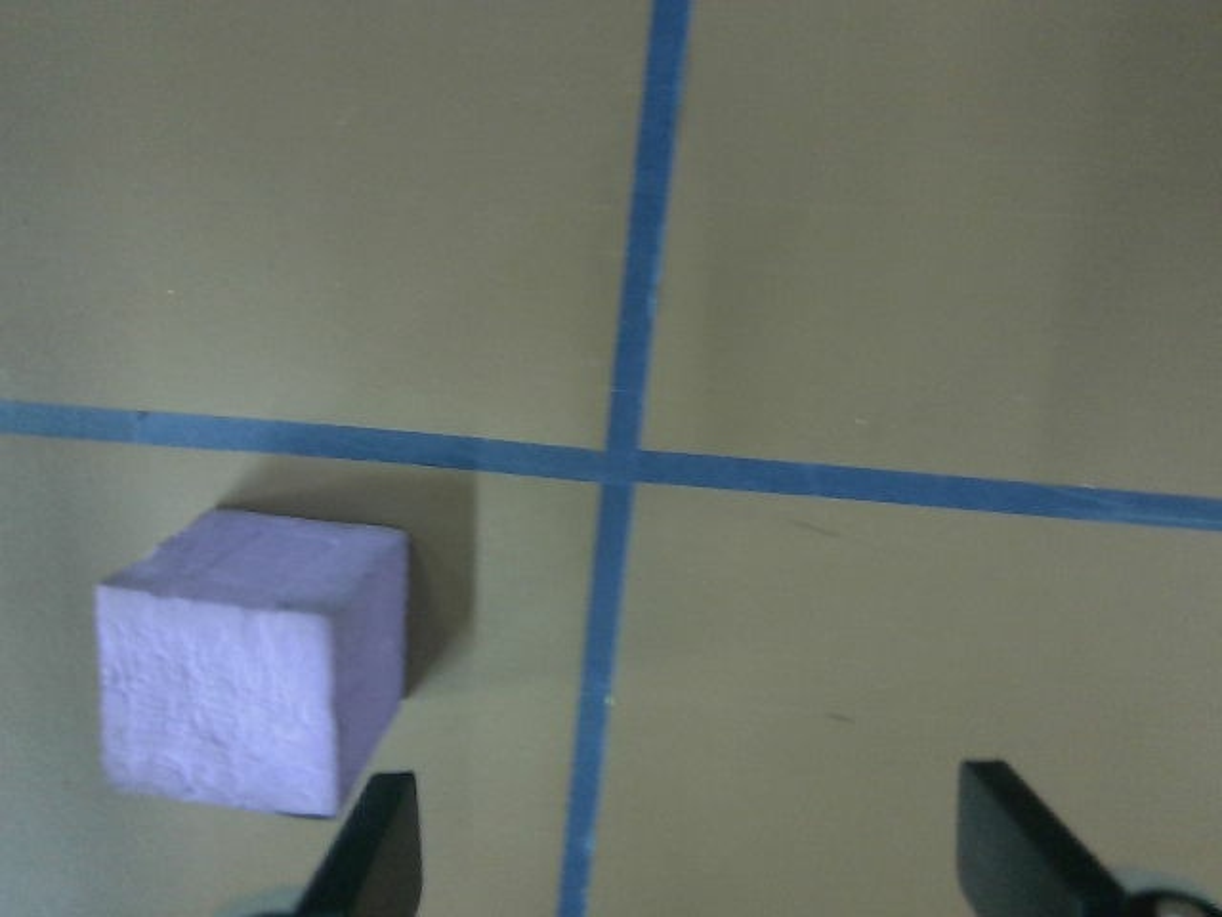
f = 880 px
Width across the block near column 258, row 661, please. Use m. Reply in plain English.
Best guess: 0.085 m.
